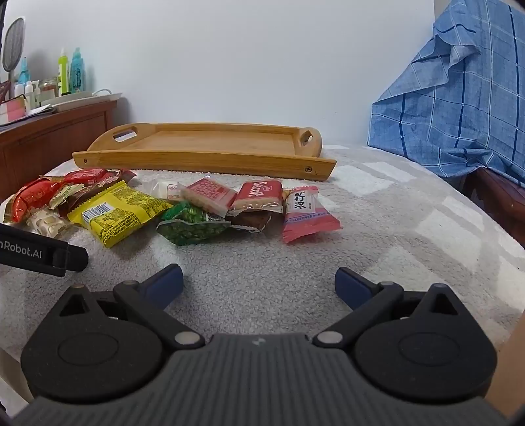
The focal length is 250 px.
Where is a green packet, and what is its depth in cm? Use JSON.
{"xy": [184, 223], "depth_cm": 16.3}
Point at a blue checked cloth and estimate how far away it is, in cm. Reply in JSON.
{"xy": [452, 114], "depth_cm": 53.3}
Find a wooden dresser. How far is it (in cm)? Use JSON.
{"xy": [73, 126], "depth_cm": 46.4}
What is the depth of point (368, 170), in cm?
35.5
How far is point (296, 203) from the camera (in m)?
0.196
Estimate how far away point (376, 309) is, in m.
0.069
